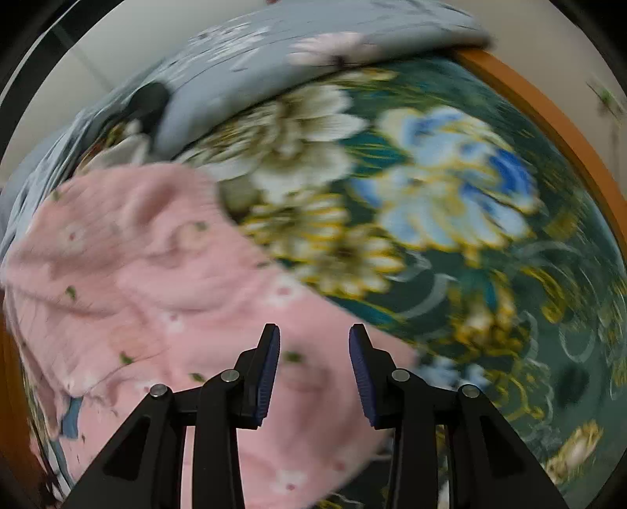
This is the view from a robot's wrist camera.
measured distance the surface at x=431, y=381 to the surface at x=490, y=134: 25.5 cm
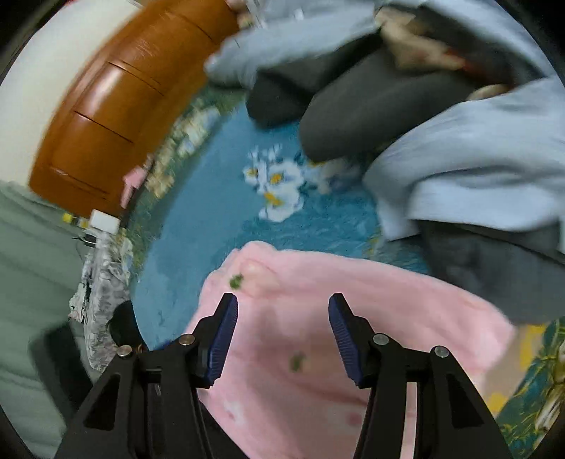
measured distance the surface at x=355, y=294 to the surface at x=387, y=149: 10.9 cm
